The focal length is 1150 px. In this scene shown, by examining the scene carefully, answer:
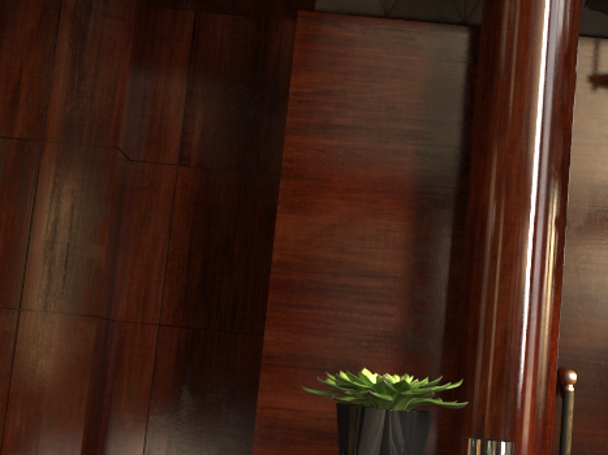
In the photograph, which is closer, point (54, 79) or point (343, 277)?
point (343, 277)

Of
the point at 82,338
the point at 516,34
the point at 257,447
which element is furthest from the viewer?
the point at 82,338

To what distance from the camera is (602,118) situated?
381 cm

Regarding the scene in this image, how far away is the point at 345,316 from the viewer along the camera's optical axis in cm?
376

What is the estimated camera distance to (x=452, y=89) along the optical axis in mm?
3844

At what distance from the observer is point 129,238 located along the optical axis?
4377 millimetres

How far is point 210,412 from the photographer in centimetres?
428

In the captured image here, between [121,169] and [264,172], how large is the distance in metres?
0.54

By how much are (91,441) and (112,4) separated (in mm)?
1592

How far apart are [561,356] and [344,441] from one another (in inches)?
83.7

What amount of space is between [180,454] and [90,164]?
1.11 m

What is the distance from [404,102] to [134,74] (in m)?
1.09

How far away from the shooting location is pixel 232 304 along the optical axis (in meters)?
4.33

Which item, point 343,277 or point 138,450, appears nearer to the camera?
point 343,277

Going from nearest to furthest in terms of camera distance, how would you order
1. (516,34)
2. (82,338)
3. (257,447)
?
1. (516,34)
2. (257,447)
3. (82,338)

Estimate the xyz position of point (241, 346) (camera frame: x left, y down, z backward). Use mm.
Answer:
(231, 442, -4311)

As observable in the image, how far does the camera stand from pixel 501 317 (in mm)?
3362

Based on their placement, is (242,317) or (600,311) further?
(242,317)

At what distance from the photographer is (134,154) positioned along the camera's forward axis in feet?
14.5

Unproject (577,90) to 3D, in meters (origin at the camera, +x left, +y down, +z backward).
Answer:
(-0.92, -0.46, -3.83)

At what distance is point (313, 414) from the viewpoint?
3.72m

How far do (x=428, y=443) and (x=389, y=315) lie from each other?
0.43 metres

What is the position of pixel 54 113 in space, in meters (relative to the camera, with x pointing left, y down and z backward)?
(0.90, -0.41, -4.20)
